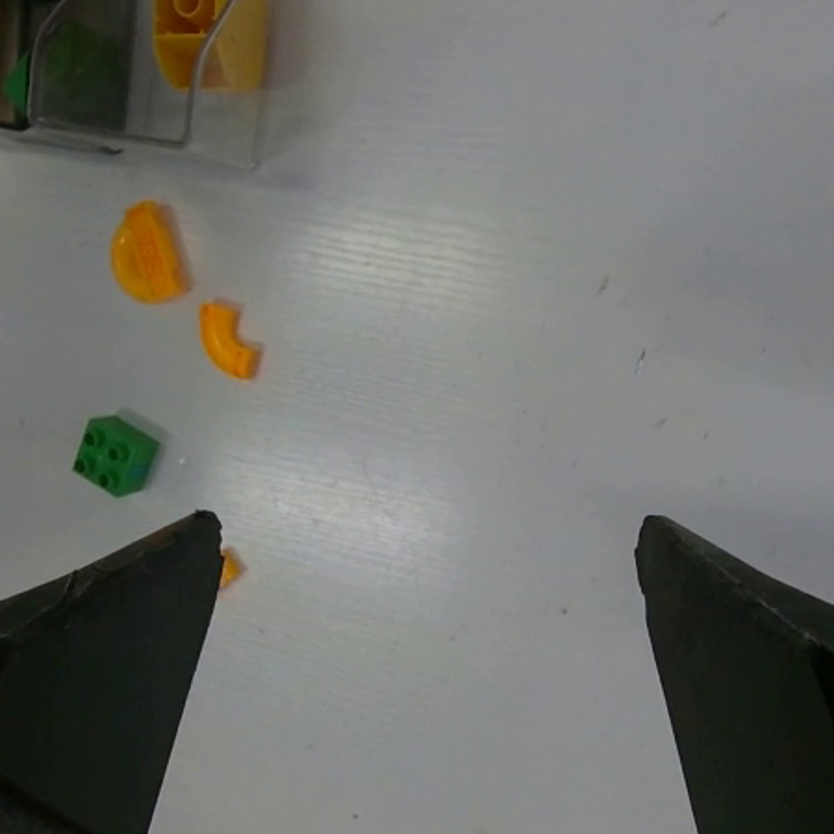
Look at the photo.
To center the gripper on the green lego at (115, 454), go left or right?
=> left
Robot, how far forward along the gripper's axis is the green lego at (115, 454) from your fingertips in m? No need to be exact.
=> 0.15
